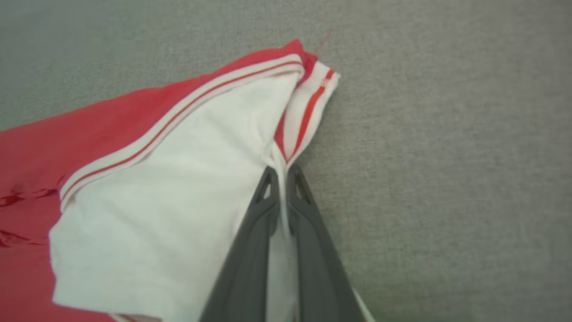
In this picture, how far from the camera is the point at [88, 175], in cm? 13.6 cm
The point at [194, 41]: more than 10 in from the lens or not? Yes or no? no
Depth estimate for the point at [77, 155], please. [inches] 5.7 in
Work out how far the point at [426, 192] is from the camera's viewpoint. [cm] 11.0 cm
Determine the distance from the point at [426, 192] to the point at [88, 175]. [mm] 200 mm
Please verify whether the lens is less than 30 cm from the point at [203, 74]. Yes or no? yes
